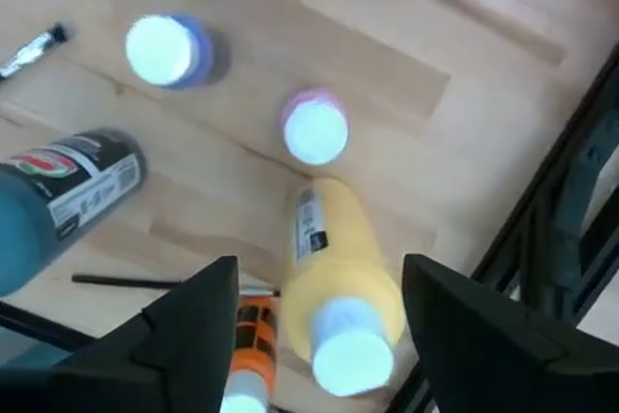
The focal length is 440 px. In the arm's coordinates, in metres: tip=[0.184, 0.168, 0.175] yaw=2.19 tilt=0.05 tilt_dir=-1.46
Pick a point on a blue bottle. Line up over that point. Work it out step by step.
Blue bottle: pixel (0, 216)
Going straight down, the gripper lands at: (318, 136)
Error right in the image: about -0.119 m
Error up in the image: about -0.005 m
Image right, in the arm's axes = (cos(yaw), sin(yaw)) = (cos(2.19), sin(2.19)) = (-0.580, 0.814)
Image up, in the arm's axes = (-sin(yaw), cos(yaw)) = (-0.814, -0.580)
Move = error right * image right + error up * image up = -0.119 * (-0.580, 0.814) + (-0.005) * (-0.814, -0.580) = (0.073, -0.094) m
New position = tip + move = (0.184, 0.168) + (0.073, -0.094) = (0.257, 0.074) m
Length of the move = sqrt(0.073^2 + (-0.094)^2) = 0.119 m
Lined up already (within 0.02 m)? 0.119 >= 0.02, so no
